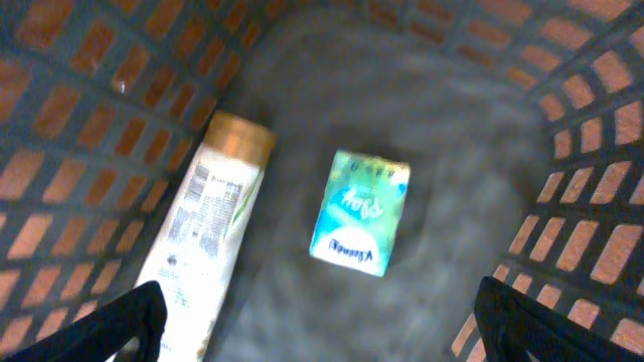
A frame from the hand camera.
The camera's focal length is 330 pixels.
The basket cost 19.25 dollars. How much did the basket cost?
The basket cost 19.25 dollars.
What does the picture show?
A dark basket with slotted sides holds a small teal-and-white item and a long white object with a tan end, with dark gripper tips at the lower edges.
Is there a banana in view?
No, there isn't.
For the teal pack located at (359, 213), what's the left/right correction for the gripper? Use centimetres. Leave out the unit. Count left as positive.
-2.4
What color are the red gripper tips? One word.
Black
gap between jaw tips and the white tube located at (206, 221)? Use centimetres. Leave out the unit.
15.4
By how much should the gripper move forward to bring its tips level with the teal pack located at (359, 213)? Use centimetres. Leave out the unit.
11.6
